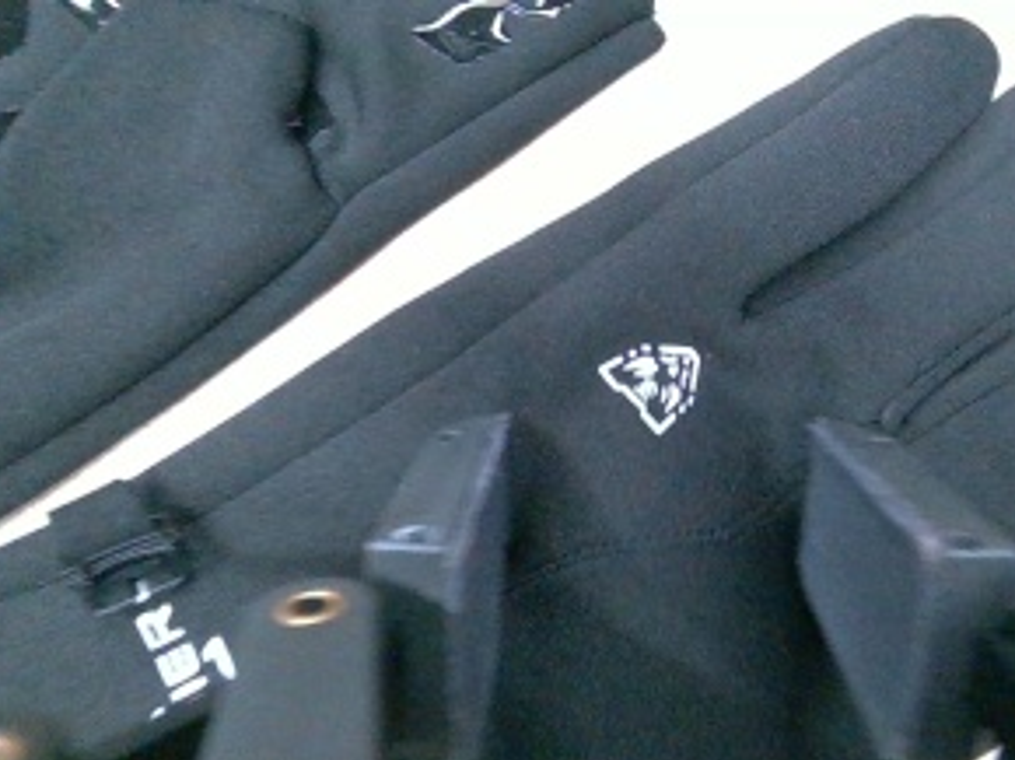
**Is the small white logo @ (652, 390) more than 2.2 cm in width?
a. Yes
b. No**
b

